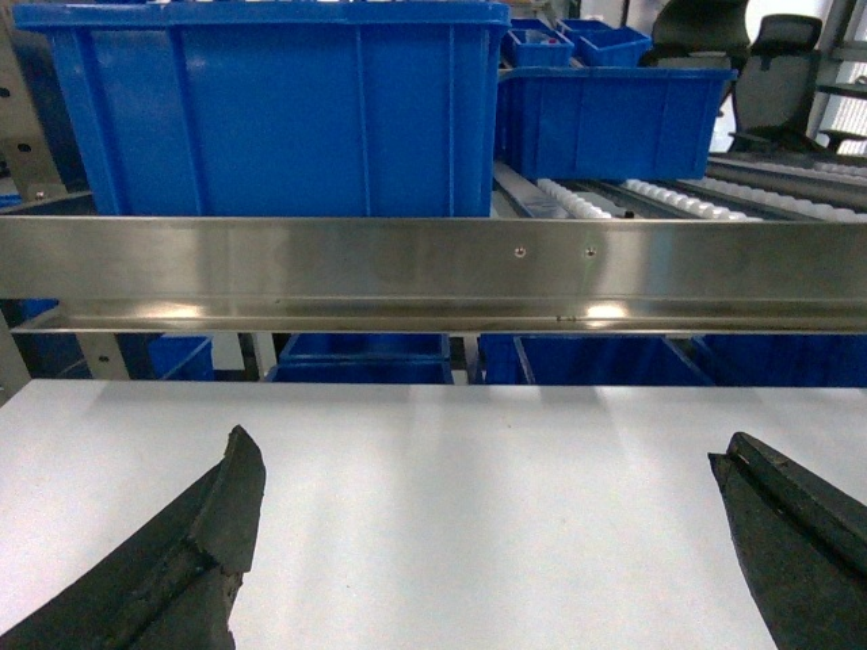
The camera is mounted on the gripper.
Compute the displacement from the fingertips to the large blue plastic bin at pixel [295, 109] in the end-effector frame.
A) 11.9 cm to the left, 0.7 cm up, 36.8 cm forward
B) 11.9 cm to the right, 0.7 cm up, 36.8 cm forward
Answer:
A)
